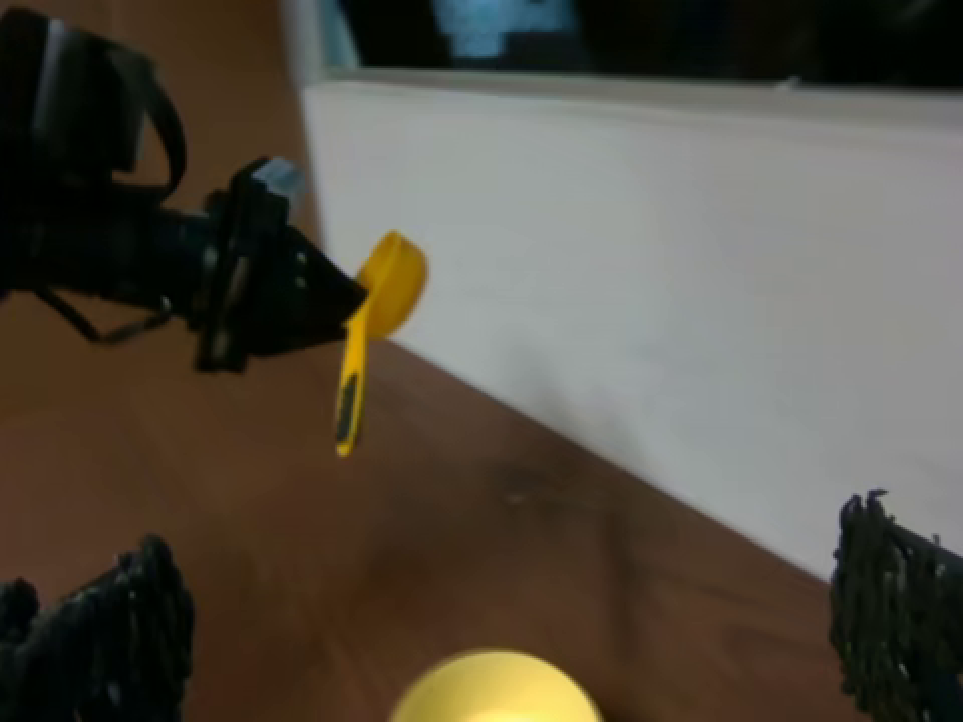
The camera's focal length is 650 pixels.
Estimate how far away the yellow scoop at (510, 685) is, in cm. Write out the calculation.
Actual size ≈ 9.8 cm
Opposite edges: (414, 685), (578, 685)
Apparent size = 578 − 414 = 164 px
Distance from the camera = focal length × actual size / apparent size = 650 × 9.8 / 164 = 38.8 cm
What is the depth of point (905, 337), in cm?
44.9
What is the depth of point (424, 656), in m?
0.502
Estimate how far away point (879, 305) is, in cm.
45.6
